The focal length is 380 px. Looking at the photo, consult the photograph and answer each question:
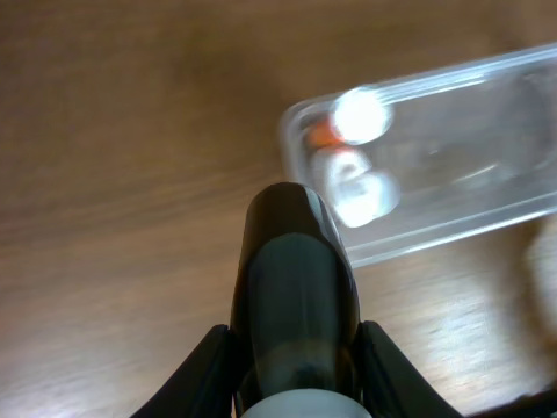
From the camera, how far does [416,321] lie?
1.361 feet

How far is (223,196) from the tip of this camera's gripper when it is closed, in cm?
28.8

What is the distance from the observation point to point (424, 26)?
368 mm

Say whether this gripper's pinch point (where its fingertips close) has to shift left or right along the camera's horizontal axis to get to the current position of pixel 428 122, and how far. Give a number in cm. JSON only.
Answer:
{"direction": "right", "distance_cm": 15.1}

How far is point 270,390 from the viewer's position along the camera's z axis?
0.239ft

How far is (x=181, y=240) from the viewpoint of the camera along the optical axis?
1.235 feet

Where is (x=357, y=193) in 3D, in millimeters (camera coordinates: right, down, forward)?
(60, -12, 279)

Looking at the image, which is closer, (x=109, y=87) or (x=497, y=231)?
(x=109, y=87)

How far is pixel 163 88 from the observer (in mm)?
354

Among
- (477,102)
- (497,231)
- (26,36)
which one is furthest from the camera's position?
(497,231)

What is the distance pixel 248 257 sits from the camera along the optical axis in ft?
0.320

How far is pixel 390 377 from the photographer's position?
0.214ft

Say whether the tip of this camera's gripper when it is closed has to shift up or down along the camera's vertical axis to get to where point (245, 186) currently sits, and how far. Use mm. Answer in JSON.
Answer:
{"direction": "up", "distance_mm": 56}

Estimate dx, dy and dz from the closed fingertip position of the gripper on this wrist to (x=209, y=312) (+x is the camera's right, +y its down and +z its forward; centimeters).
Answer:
(-7.5, 7.2, 29.5)

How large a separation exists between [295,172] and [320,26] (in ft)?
0.550

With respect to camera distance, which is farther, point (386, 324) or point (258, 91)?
point (386, 324)

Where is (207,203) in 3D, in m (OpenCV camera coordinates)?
(-0.069, -0.005, 0.373)

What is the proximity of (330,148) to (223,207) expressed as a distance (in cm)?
13.4

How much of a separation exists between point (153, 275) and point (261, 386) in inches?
12.92

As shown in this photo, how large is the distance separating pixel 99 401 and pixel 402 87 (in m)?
0.445

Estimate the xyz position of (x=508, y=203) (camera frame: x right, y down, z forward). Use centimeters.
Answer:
(25.7, -0.6, 40.3)

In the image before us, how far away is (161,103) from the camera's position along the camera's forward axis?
1.167ft

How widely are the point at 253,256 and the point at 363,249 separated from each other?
12.41 inches

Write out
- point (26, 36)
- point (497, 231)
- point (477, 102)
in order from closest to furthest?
point (26, 36)
point (477, 102)
point (497, 231)

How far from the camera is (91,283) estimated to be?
37.4 cm

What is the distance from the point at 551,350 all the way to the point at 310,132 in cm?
41.6
